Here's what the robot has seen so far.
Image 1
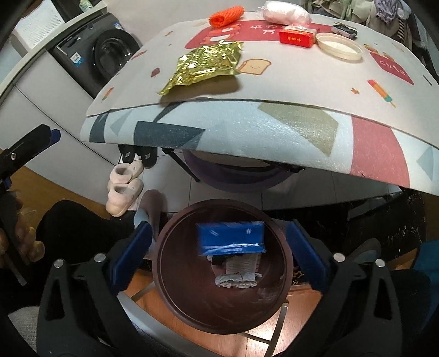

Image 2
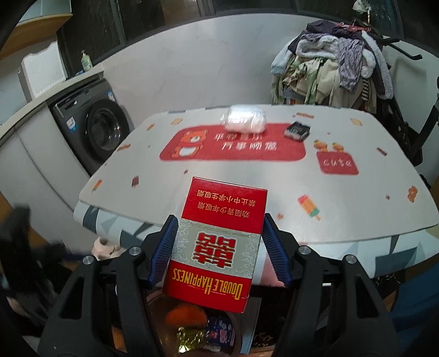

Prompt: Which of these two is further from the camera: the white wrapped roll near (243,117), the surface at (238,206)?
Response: The white wrapped roll near (243,117).

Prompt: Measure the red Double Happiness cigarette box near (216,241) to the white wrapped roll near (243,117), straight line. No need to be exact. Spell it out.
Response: Fourteen inches.

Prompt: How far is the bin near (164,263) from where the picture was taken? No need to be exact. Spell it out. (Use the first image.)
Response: Twelve inches.

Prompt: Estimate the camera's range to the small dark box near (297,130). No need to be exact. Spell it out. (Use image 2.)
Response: Fifteen inches.

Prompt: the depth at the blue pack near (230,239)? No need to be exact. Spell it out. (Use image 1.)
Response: Nine inches.

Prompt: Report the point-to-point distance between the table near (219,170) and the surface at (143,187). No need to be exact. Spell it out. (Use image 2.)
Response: Seven inches.

